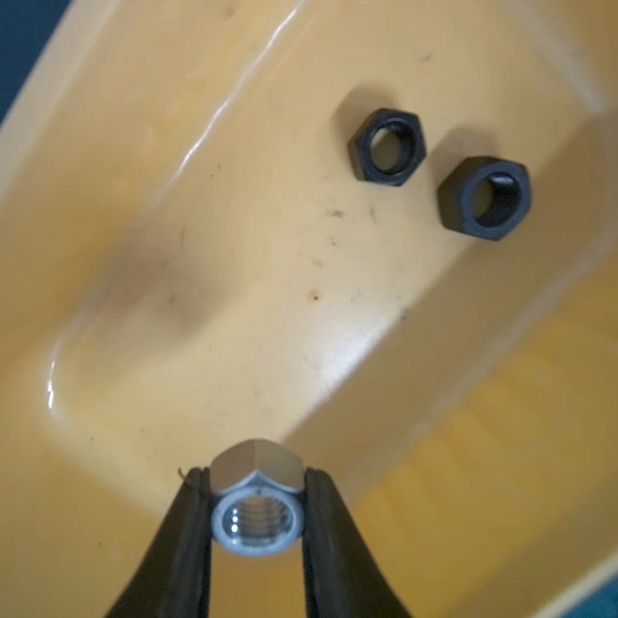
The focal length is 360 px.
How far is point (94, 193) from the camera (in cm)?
9.4
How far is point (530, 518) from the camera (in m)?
0.11
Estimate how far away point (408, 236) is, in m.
0.13
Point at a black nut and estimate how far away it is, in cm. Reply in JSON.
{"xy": [507, 177], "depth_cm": 11.4}
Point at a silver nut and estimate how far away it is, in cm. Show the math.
Pixel: (256, 473)
Endpoints: (256, 439), (256, 556)
Size in the image = 556 - 439 = 117 px
Actual size ≈ 2.6 cm
Distance = focal length * actual size / size in the image = 360 * 2.6 / 117 = 8.0 cm
